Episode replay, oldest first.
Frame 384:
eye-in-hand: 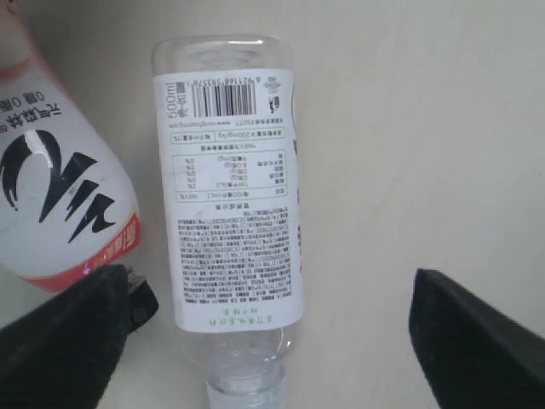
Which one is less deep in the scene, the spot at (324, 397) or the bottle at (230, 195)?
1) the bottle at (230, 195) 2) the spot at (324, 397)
1
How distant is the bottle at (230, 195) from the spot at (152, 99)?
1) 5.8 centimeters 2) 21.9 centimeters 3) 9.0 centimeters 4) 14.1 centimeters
3
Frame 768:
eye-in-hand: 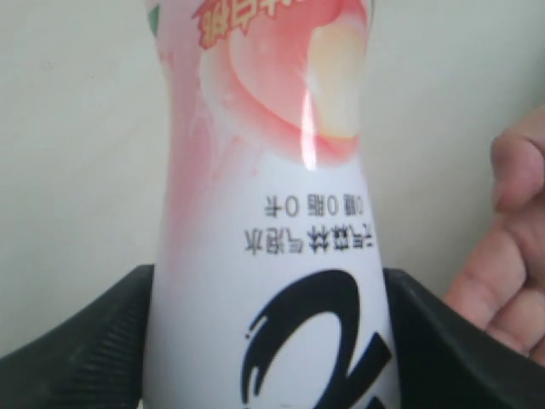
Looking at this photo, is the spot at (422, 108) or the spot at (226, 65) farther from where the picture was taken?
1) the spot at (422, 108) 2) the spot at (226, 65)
1
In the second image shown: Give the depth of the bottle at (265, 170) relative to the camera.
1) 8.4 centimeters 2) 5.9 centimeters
1
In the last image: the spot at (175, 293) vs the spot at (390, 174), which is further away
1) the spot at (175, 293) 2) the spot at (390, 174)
2
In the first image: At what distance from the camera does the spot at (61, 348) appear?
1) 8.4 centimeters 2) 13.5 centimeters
1
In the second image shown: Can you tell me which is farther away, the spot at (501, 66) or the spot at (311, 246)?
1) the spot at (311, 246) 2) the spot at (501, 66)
2
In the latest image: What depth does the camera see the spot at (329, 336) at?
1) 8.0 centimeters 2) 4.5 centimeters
1
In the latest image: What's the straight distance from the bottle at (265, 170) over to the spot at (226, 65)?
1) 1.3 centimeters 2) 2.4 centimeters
2
